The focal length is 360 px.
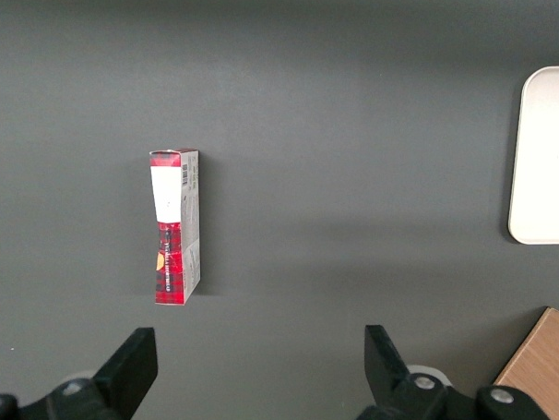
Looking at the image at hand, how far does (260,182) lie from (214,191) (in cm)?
7.0

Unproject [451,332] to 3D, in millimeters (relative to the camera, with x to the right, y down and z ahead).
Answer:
(280, 200, 573)

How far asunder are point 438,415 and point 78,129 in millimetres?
566

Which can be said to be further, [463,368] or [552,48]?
[463,368]

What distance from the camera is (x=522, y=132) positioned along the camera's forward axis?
0.52 m

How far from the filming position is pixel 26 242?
1.785ft

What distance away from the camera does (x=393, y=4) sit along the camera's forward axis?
49.0 cm

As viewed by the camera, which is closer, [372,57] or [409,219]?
[372,57]

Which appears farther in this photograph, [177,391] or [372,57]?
[177,391]

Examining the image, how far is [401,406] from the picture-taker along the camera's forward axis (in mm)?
86

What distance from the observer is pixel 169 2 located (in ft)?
1.61

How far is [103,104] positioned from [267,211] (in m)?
0.28

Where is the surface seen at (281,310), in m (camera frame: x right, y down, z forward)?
(0.004, 0.160, 0.566)

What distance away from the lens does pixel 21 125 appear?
1.691ft

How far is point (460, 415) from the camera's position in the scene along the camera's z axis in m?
0.09

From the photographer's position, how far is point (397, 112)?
20.25 inches

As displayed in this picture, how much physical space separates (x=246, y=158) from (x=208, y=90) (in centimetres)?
10.9

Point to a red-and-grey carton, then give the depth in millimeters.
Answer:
(174, 224), 443 millimeters
